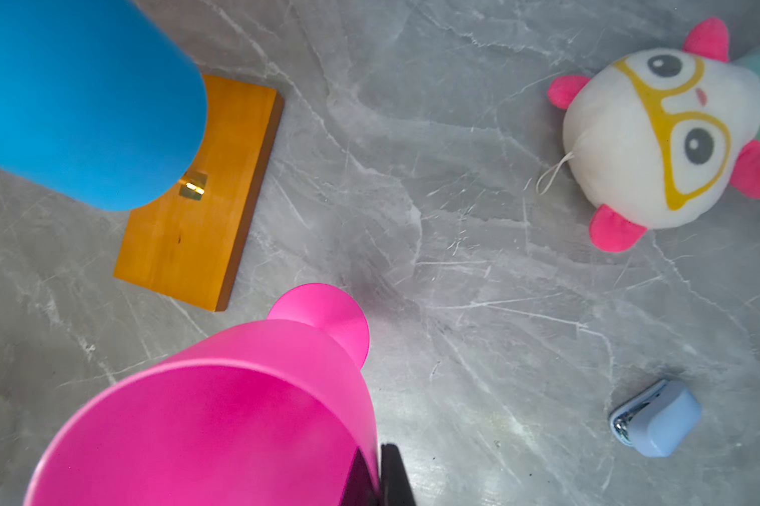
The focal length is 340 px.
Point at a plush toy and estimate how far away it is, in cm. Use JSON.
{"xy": [681, 123], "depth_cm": 22.0}
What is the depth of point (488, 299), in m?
0.306
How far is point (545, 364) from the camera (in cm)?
29.5
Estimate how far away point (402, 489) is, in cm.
7.5
